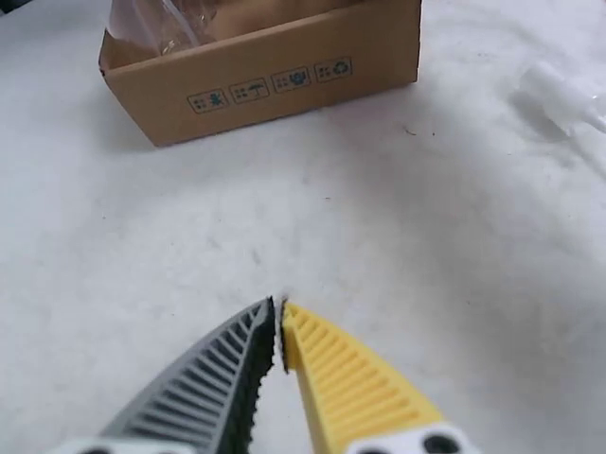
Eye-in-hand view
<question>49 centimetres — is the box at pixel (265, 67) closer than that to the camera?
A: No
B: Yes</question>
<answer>B</answer>
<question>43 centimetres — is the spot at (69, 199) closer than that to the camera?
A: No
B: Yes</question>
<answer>B</answer>
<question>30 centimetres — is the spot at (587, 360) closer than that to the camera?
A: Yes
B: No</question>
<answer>A</answer>
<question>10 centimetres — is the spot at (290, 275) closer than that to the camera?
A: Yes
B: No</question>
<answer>B</answer>
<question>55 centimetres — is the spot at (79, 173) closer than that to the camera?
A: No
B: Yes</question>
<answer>B</answer>
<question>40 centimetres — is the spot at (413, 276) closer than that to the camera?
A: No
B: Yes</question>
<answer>B</answer>
